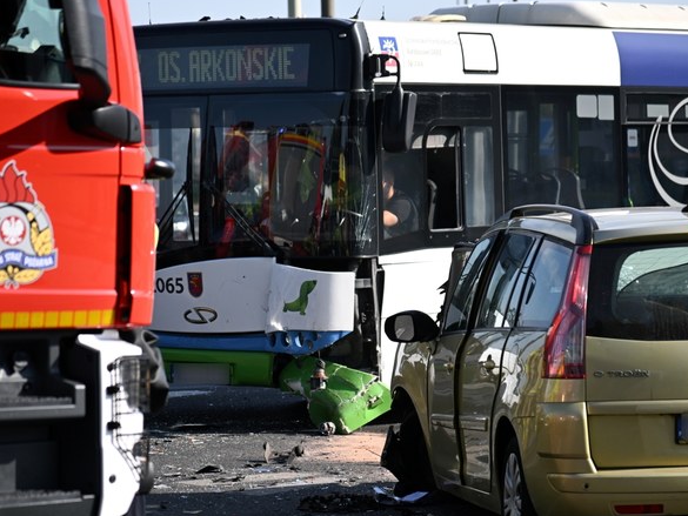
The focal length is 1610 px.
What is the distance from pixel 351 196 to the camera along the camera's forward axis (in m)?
13.8

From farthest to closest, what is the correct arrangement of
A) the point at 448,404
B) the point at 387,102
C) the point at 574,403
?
the point at 387,102
the point at 448,404
the point at 574,403

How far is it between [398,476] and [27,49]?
474 centimetres

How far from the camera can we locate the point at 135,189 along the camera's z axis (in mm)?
6077

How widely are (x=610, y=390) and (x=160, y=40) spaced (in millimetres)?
8158

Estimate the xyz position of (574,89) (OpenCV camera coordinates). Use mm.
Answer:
(2256, -1646, 15748)

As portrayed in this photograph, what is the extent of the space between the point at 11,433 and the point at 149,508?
13.6ft

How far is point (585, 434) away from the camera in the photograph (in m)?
6.92

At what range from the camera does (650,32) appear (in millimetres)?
16745

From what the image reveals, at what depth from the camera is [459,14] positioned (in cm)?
1797

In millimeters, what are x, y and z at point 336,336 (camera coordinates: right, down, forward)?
(-59, 662, 13534)

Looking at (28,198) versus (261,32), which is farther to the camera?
(261,32)

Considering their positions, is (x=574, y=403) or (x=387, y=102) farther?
(x=387, y=102)

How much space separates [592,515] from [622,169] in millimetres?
9506

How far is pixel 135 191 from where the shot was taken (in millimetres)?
6077

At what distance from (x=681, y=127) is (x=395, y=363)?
6973 mm

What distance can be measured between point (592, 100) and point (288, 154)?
143 inches

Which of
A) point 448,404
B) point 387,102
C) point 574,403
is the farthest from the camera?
point 387,102

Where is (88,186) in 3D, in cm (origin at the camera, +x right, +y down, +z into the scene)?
(-94, -26, 594)

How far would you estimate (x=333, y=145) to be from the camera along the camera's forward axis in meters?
13.7

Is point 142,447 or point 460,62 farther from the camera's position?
point 460,62

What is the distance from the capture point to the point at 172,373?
14.0 meters

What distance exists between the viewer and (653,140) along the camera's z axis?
1625cm
